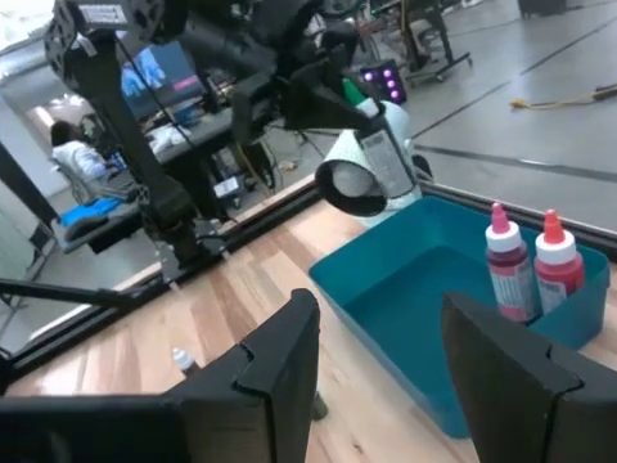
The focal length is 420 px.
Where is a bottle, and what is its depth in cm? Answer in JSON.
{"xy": [509, 261], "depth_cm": 35.9}
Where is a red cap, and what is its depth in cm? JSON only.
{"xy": [554, 233], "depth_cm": 31.9}
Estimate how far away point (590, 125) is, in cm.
276.4
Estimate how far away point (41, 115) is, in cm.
424.2
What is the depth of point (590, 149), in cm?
250.7
